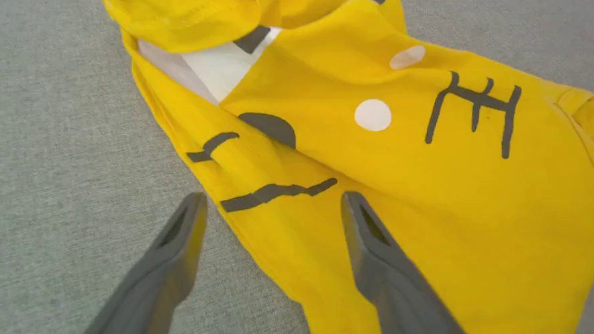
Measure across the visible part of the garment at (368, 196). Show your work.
Actual size ~ 24.4 cm
Edge pixels: (131, 56), (577, 321)
Size in pixels = sqrt((577 - 131)**2 + (321 - 56)**2) = 519 px
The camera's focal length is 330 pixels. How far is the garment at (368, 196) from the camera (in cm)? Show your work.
Depth = focal length * actual size / size in pixels = 330 * 24.4 / 519 = 15.5 cm
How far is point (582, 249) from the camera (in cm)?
14.5
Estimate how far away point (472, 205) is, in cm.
15.0
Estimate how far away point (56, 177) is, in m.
0.151
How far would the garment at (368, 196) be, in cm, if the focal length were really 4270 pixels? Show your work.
Depth = focal length * actual size / size in pixels = 4270 * 24.4 / 519 = 200.7 cm
